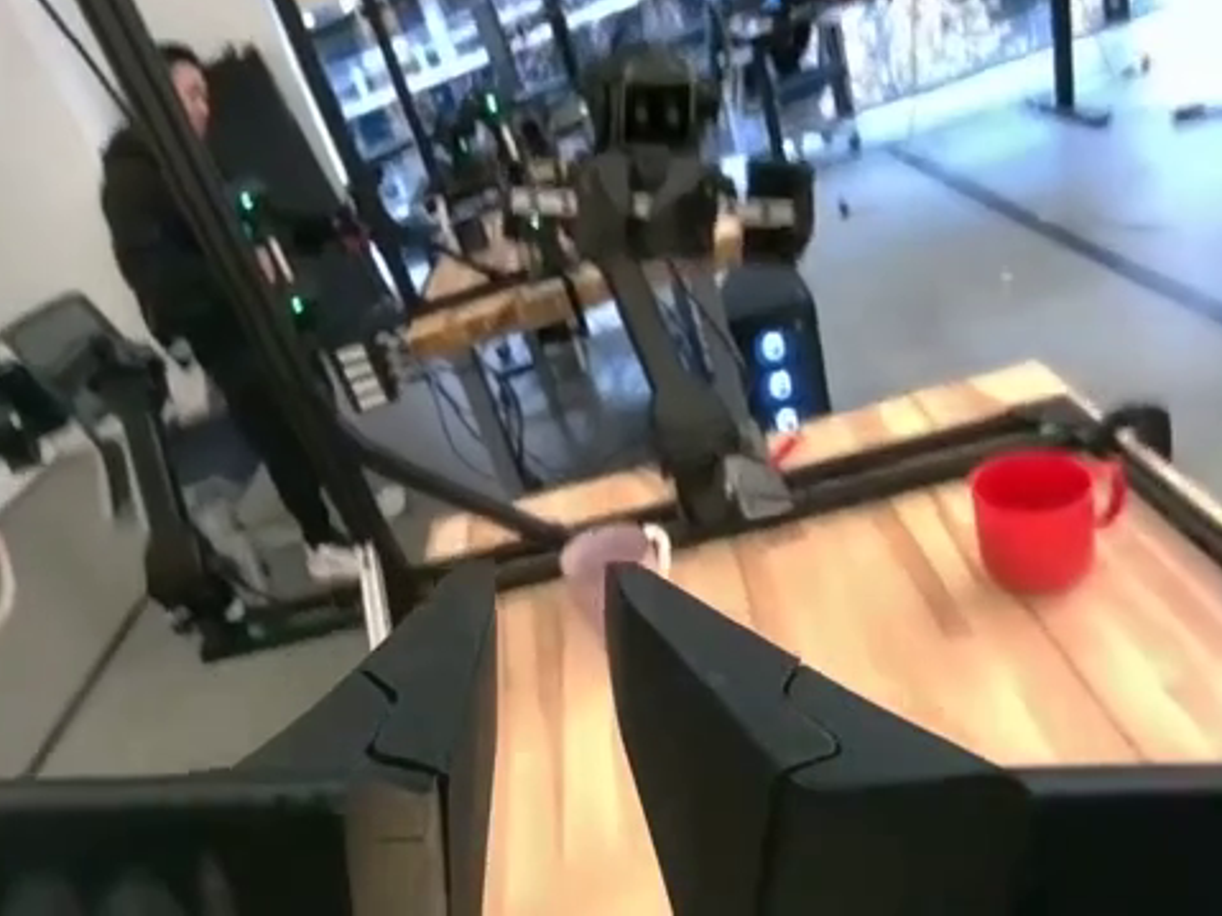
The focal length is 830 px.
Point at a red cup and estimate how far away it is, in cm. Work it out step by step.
Pixel: (1042, 519)
Endpoints: (1048, 450), (1048, 593)
Apparent span = 593 - 450 = 143 px
Actual span ≈ 11.7 cm
Distance = focal length * actual span / apparent span = 830 * 11.7 / 143 = 67.9 cm
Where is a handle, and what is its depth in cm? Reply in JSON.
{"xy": [656, 534], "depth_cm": 80.9}
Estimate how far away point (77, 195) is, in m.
3.658
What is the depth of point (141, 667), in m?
2.636
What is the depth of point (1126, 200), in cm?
307.9
